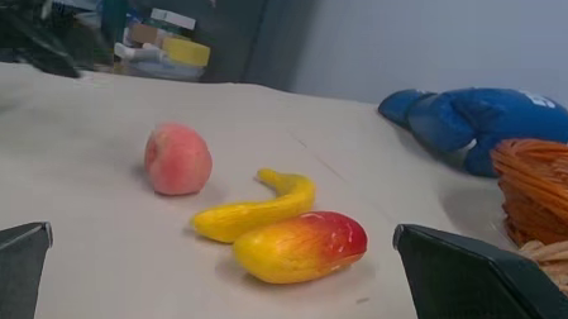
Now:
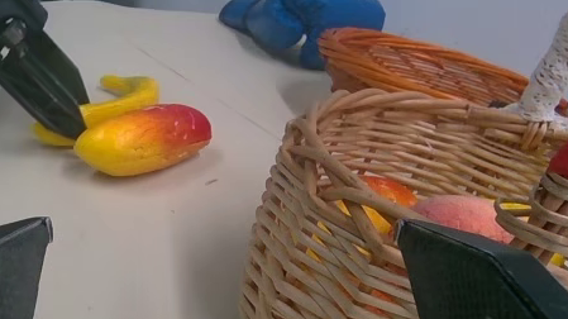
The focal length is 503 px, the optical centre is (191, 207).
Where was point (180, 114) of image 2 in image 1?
[337, 225]
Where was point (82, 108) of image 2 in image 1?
[242, 206]
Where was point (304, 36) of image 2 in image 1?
[473, 141]
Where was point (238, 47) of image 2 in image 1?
[397, 144]
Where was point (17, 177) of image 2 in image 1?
[173, 270]
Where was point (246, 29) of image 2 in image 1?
[406, 125]
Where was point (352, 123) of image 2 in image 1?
hidden
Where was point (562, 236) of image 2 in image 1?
out of view
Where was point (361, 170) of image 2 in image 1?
out of view
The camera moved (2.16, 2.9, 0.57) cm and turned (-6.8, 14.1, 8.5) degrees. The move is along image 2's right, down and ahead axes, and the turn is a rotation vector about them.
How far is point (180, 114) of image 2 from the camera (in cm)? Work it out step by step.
Match in image 1: (337, 225)
Lens distortion: small
Without the rotation = (337, 225) rotated by (6.8, -14.1, -8.5) degrees = (207, 154)
Parallax in y = 154 - 114 = 40 px
Pixels from centre = 154 - 207 = -53 px
Depth = (focal length * move down - pixels from centre * move ahead) / parallax = (503 * 2.9 - (-53) * 0.57) / 40 = (1458.7 - (-30.21)) / 40 = 1488.91 / 40 = 37.2 cm
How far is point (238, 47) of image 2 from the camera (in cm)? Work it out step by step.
Match in image 1: (397, 144)
Lens distortion: small
Without the rotation = (397, 144) rotated by (6.8, -14.1, -8.5) degrees = (252, 68)
Parallax in y = 68 - 47 = 21 px
Pixels from centre = 68 - 207 = -139 px
Depth = (focal length * move down - pixels from centre * move ahead) / parallax = (503 * 2.9 - (-139) * 0.57) / 21 = (1458.7 - (-79.23)) / 21 = 1537.93 / 21 = 73.2 cm
